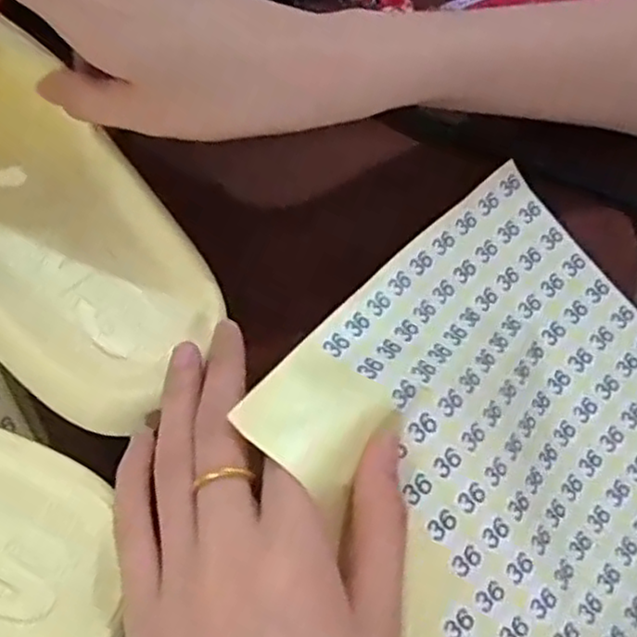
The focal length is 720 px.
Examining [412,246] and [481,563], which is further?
[412,246]

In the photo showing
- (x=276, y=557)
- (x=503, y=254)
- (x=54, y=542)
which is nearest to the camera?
(x=276, y=557)

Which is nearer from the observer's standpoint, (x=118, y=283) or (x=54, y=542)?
(x=54, y=542)

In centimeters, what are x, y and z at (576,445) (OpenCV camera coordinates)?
(9.6, 4.7, 28.4)

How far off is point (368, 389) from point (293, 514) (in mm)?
53

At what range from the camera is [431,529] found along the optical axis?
243 mm

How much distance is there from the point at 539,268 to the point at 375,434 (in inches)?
4.47

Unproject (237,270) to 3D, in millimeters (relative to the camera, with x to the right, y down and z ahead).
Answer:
(-36, -21, 311)

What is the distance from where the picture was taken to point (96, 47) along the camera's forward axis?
0.238 m

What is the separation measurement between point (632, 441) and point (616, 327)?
0.045 metres

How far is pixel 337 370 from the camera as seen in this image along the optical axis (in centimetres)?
24.1

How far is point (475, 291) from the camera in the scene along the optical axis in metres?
0.290

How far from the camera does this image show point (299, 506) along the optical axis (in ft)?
0.675

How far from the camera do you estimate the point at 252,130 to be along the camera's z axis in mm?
253

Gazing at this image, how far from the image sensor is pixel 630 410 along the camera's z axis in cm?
29.4

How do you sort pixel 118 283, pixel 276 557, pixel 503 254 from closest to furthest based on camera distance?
pixel 276 557
pixel 118 283
pixel 503 254

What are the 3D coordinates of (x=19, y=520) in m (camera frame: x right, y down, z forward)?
(-0.098, 0.066, 0.233)

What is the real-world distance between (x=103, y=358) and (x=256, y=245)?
0.090 metres

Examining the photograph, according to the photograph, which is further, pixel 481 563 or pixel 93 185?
pixel 93 185

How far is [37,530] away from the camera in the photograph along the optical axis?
23.3cm

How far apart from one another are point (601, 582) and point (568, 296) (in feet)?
0.350

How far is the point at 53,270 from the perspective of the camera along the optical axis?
26.5cm

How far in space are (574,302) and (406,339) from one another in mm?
84
